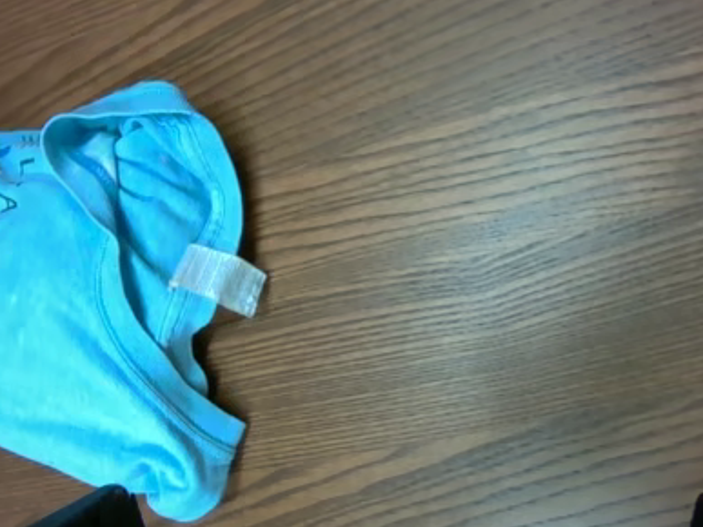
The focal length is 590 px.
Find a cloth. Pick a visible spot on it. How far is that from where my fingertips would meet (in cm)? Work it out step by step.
Where the fingertips would meet: at (413, 519), depth ≈ 9.5 cm
Cloth: at (59, 371), depth ≈ 30.3 cm
Forward = object depth - fingertip depth = 30.3 - 9.5 = 20.8 cm
Right of the fingertips ≈ -18.4 cm
Down from the fingertips ≈ 0.1 cm
Total distance = √(forward² + right² + down²) = √(20.8² + (-18.4)² + 0.1²) = 27.8 cm
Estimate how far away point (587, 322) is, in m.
0.300
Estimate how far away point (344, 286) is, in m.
0.329
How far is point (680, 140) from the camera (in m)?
0.289
